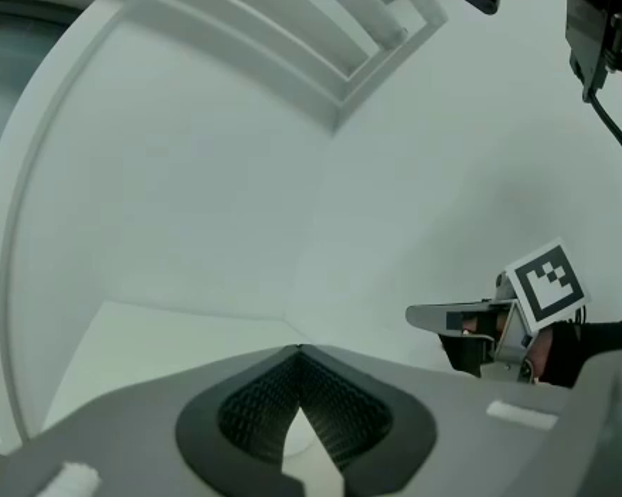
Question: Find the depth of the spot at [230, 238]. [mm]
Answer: 646 mm

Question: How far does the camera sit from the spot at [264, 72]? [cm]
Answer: 64.5 cm

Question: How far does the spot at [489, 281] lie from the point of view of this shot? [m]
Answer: 0.364 m

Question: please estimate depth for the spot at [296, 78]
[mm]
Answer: 730 mm

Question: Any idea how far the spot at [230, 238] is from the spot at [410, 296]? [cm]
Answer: 54.0 cm

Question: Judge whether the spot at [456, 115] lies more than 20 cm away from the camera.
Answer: Yes

